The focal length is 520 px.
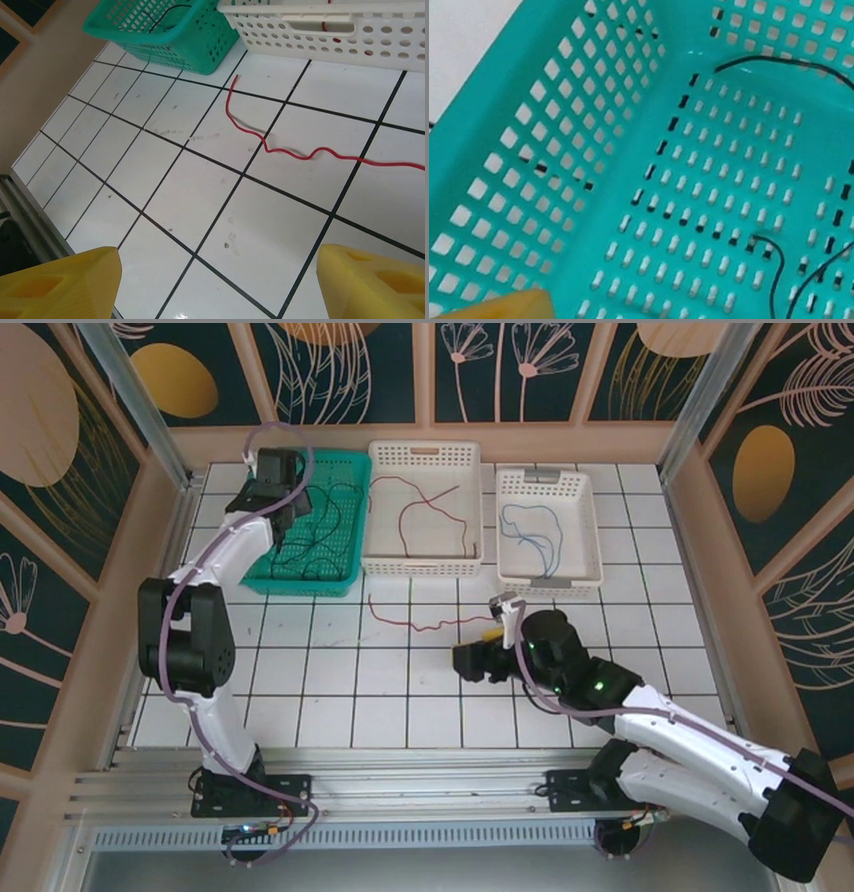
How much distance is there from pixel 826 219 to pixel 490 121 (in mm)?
169

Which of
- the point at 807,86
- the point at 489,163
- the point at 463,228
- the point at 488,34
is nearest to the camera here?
the point at 463,228

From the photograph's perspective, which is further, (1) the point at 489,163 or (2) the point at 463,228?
(1) the point at 489,163

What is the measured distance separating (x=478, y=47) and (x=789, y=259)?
0.704ft

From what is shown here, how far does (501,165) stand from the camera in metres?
0.197

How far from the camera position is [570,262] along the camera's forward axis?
0.840 ft

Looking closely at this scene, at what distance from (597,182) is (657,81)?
0.066 metres

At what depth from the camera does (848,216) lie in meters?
0.256

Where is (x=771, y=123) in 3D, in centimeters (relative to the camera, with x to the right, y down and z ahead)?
(7.2, -2.0, 27.8)

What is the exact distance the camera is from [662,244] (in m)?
0.259

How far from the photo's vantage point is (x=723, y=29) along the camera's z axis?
0.911 ft

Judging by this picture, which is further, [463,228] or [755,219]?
[755,219]

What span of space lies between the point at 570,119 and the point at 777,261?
4.78 inches

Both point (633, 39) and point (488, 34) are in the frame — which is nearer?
point (633, 39)

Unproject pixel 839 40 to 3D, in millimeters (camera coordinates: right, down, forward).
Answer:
(101, -61, 252)

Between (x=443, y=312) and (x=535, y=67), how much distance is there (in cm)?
9.3

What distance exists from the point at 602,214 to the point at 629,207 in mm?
14

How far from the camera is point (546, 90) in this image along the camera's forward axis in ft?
0.670

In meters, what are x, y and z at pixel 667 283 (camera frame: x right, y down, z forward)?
(0.013, 0.059, 0.252)

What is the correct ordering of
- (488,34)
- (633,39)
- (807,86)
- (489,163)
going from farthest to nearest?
(488,34) > (807,86) > (633,39) > (489,163)

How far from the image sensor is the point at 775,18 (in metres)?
0.263

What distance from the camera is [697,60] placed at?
29.2cm

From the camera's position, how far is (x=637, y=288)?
253 millimetres
